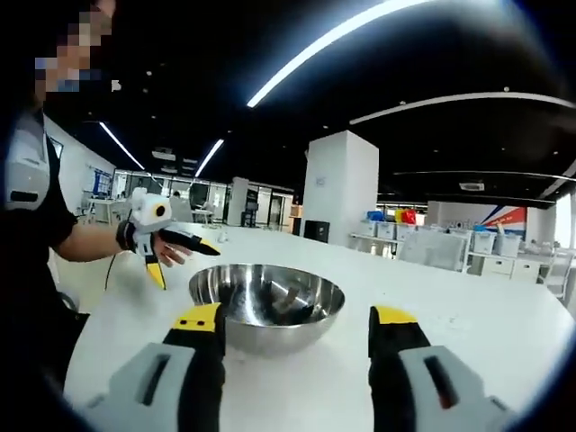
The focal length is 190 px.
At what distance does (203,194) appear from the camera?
620.0cm

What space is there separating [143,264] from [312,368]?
0.51m

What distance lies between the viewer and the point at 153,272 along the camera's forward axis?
0.797 ft

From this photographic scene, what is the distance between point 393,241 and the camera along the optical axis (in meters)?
2.24

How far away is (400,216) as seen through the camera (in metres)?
2.21

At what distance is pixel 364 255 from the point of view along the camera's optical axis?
3.429 ft

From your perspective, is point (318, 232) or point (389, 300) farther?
point (318, 232)

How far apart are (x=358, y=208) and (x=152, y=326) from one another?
3290 mm

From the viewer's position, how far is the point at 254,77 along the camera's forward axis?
2.12m

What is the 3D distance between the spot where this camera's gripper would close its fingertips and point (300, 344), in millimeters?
72

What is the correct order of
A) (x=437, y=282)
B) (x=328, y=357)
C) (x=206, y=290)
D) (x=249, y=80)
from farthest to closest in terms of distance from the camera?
(x=249, y=80) > (x=437, y=282) > (x=206, y=290) > (x=328, y=357)

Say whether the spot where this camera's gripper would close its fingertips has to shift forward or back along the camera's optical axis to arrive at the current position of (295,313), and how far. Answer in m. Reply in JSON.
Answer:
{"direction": "forward", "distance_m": 0.114}

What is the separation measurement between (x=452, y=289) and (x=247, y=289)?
634 mm

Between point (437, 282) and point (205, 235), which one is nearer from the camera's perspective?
point (437, 282)

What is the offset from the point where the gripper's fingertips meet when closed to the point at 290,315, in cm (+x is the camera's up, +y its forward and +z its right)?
(-8.2, 11.3, -2.0)

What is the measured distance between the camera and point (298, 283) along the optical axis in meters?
0.29

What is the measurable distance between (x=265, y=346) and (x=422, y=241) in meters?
1.36

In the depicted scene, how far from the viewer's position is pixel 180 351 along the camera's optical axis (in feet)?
0.17

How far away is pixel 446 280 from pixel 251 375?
0.76m

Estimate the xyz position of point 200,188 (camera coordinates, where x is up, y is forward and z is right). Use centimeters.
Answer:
(104.3, 616.5, -344.9)

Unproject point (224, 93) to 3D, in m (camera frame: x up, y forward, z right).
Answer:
(2.038, 2.462, -1.173)

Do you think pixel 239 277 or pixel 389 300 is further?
pixel 389 300

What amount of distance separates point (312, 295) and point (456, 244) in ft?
3.75

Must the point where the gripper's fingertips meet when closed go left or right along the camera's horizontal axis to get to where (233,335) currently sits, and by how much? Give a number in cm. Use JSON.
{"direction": "left", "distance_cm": 6.8}

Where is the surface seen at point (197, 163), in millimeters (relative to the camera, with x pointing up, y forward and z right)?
(1858, 5699, -3379)

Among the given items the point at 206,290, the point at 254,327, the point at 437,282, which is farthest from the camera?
the point at 437,282

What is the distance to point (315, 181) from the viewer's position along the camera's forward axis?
357.8 cm
